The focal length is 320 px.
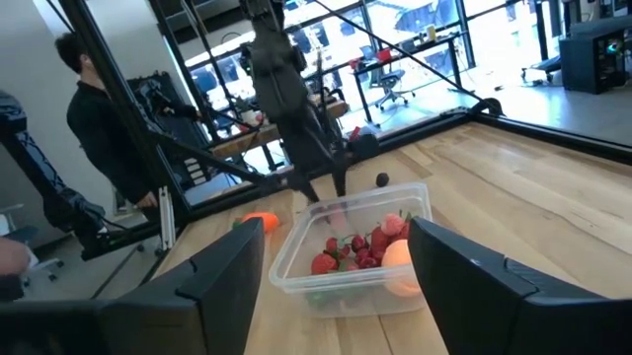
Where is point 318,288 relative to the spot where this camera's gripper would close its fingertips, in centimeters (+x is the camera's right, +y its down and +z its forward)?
(-0.7, 8.5, 19.5)

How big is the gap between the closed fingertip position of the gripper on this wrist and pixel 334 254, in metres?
0.29

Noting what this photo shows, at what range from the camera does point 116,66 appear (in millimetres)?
655

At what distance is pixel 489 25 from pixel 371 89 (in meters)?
1.57

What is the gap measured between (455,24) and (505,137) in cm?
390.9

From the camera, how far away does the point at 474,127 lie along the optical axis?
0.73m

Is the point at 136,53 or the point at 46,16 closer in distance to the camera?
the point at 46,16

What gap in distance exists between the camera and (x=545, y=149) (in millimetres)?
522

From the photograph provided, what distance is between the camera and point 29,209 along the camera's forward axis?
335.6cm

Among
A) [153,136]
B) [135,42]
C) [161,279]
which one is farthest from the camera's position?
[135,42]

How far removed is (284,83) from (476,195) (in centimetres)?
31.6

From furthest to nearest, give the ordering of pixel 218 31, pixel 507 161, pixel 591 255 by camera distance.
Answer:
1. pixel 218 31
2. pixel 507 161
3. pixel 591 255

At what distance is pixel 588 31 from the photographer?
10.162 ft

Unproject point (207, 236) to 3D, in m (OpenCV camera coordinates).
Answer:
(-0.225, 0.121, 0.679)

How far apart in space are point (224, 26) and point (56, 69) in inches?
75.10

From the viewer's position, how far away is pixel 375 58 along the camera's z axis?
3794 millimetres

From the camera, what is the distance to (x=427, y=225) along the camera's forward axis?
10.0cm

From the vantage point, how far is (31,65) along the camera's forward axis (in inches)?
119.71

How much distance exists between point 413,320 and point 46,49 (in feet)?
13.21

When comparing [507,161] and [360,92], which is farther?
[360,92]

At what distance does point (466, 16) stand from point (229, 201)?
4120 millimetres

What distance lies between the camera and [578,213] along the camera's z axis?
361 millimetres

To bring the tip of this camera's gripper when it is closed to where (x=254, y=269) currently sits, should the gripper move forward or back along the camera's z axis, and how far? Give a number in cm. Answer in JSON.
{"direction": "back", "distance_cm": 1.9}

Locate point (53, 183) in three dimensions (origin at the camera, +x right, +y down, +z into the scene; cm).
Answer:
(-56.9, 1.1, 69.4)

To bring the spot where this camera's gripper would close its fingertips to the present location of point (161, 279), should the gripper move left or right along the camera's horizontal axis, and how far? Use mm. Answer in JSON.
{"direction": "left", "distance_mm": 41}

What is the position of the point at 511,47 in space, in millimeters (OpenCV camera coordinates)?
(2363, -1577, 3833)
